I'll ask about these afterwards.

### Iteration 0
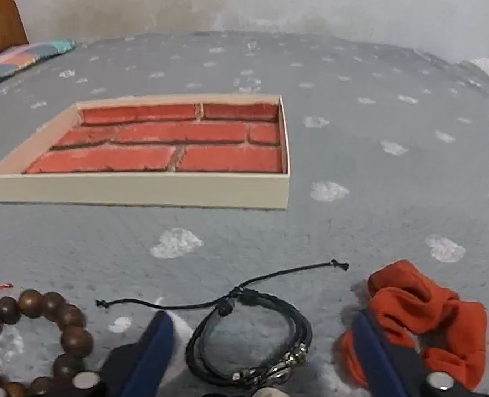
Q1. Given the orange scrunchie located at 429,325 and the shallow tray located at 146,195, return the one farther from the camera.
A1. the shallow tray

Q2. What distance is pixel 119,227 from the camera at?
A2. around 10.9 inches

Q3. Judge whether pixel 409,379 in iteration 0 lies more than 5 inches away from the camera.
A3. no


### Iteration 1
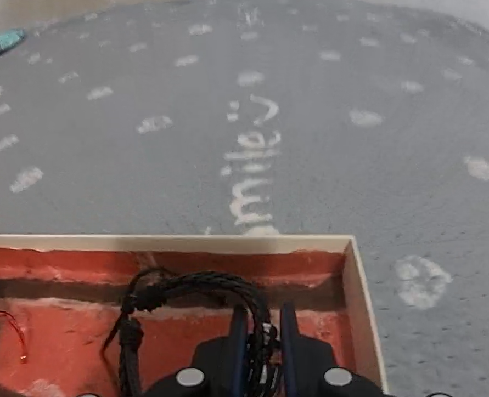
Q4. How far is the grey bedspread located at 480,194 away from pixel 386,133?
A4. around 4.5 inches

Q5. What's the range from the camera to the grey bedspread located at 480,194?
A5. around 9.6 inches

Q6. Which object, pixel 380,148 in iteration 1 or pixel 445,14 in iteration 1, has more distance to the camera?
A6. pixel 445,14 in iteration 1

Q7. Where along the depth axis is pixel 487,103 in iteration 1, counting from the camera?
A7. around 15.5 inches


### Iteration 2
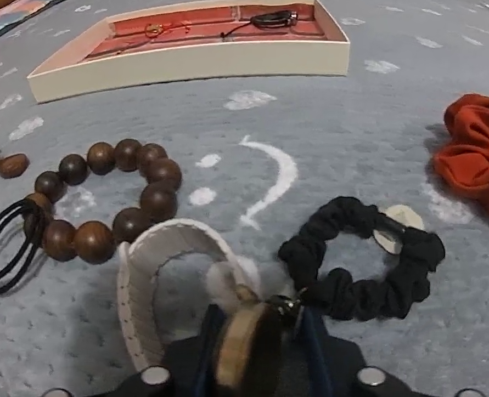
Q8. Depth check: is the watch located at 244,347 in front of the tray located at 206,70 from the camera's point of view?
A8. yes


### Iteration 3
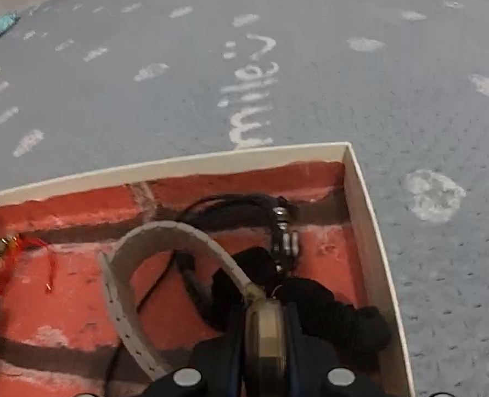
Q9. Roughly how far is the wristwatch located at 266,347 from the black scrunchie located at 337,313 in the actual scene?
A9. around 1.4 inches

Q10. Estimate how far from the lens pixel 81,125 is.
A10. around 11.4 inches

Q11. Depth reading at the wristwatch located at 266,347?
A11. around 3.3 inches


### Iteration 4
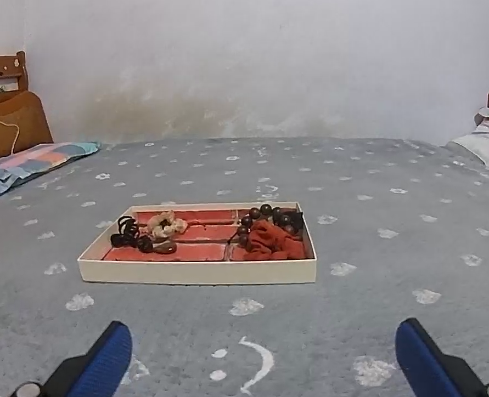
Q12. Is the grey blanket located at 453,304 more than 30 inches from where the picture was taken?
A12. no

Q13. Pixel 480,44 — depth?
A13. around 56.9 inches

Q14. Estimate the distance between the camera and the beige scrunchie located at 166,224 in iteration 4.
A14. around 24.0 inches

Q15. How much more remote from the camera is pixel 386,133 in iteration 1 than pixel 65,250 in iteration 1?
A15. around 4.8 inches

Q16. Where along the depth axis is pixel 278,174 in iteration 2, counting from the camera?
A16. around 7.2 inches

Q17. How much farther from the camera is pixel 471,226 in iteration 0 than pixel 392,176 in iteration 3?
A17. 3.3 inches

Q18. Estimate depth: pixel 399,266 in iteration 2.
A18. around 4.9 inches

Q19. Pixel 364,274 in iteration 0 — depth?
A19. around 8.9 inches

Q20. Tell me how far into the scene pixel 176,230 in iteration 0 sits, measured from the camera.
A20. around 10.7 inches

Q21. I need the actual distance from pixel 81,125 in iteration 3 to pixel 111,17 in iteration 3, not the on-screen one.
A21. around 15.1 inches

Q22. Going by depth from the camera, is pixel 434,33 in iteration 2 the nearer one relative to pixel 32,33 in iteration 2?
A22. yes

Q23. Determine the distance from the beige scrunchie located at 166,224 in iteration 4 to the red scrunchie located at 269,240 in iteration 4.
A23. around 9.2 inches

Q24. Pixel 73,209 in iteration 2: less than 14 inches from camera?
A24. yes

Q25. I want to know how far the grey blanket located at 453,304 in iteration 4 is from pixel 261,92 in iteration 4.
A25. around 57.8 inches

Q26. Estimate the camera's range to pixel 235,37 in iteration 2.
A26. around 15.3 inches

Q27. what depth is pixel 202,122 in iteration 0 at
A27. around 18.5 inches

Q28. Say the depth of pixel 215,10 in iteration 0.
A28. around 53.7 inches

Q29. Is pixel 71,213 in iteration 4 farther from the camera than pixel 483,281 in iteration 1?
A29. yes

